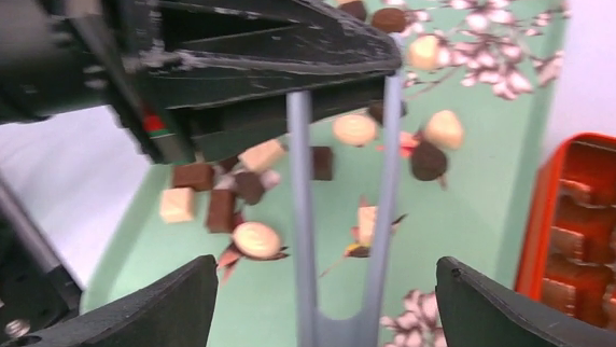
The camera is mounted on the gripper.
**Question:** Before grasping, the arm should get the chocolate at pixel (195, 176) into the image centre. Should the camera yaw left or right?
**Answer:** left

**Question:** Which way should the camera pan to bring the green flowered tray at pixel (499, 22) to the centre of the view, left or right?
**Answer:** right

